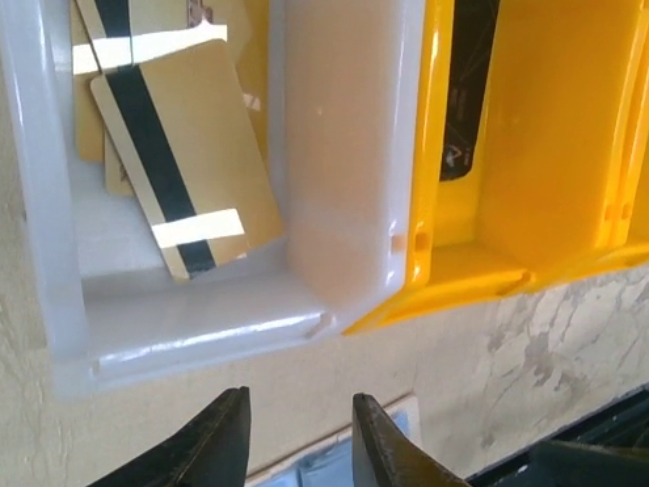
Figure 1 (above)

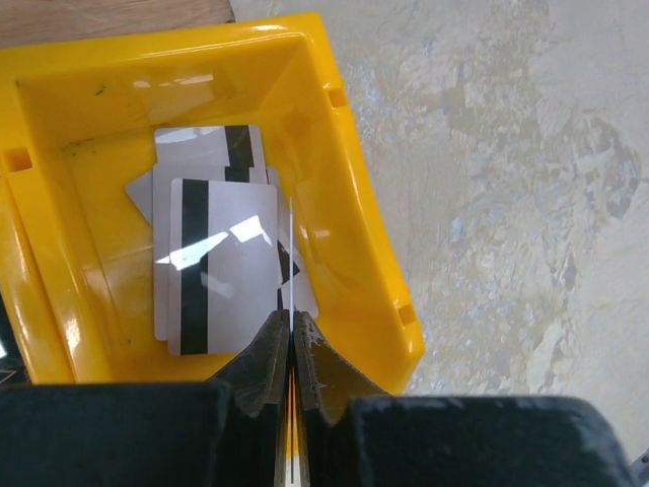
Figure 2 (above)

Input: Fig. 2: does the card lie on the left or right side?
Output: left
